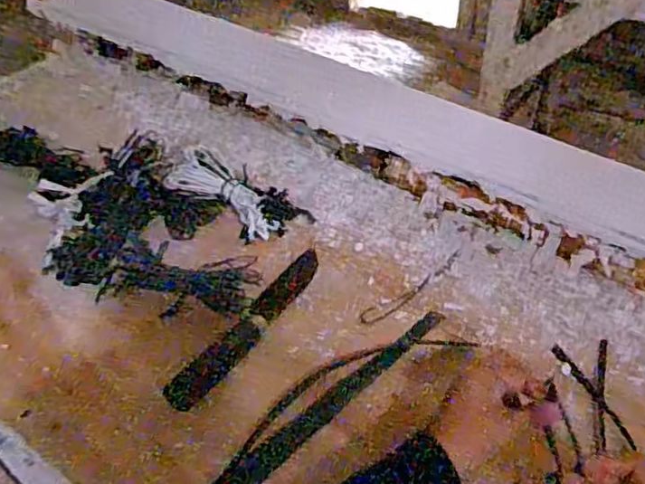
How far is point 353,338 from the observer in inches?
22.20

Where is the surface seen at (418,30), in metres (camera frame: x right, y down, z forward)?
(0.409, -0.886, 2.607)

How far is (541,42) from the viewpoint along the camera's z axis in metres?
1.456

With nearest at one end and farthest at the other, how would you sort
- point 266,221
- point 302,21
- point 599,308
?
point 599,308 → point 266,221 → point 302,21

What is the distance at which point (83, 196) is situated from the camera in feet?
2.094

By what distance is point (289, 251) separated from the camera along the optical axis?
639 millimetres

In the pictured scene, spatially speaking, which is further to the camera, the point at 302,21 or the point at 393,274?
the point at 302,21

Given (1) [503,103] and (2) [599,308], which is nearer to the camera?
(2) [599,308]

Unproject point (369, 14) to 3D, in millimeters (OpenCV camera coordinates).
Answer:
(212, -984, 2720)

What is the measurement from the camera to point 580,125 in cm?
148.9

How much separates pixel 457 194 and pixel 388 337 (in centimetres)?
19.9

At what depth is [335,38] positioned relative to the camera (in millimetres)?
2695

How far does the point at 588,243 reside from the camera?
594mm

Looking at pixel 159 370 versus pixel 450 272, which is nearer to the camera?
pixel 159 370

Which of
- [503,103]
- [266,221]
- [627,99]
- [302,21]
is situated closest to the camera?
[266,221]

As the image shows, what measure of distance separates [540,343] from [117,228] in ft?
1.409

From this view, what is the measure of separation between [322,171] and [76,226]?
0.273m

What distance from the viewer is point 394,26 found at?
8.710ft

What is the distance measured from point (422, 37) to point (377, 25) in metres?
0.245

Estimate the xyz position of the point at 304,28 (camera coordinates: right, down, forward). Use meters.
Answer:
(-0.068, -0.910, 2.719)

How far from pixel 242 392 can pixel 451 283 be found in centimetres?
23.3

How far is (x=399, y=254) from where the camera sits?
63.8cm

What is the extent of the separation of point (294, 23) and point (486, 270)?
232.8 centimetres
